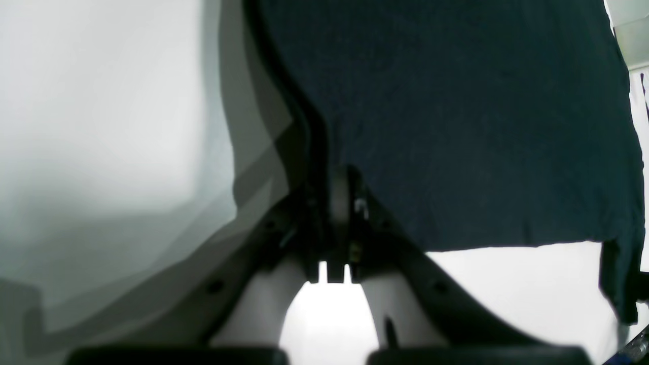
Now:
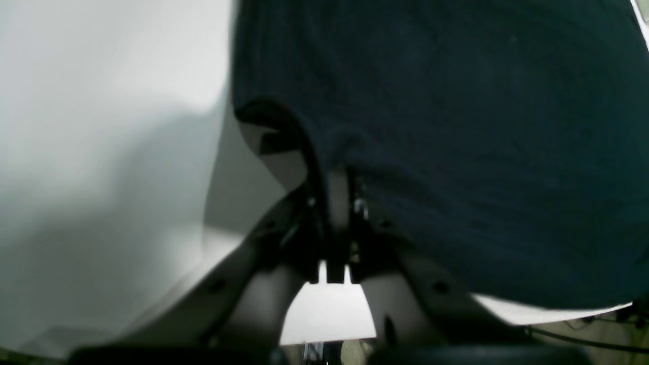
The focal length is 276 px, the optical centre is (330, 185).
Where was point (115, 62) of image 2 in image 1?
out of view
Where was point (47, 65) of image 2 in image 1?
out of view
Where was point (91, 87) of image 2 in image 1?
out of view
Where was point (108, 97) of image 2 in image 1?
out of view
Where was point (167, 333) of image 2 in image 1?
on the gripper
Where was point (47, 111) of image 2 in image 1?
out of view
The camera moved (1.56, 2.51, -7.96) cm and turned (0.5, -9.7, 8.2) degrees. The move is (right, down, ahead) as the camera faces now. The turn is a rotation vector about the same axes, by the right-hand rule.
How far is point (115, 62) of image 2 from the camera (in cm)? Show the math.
Same point in image 1: out of view, so can't triangulate
Depth ≈ 15.5 cm
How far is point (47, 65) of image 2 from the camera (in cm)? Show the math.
Same point in image 1: out of view, so can't triangulate
Depth ≈ 14.3 cm
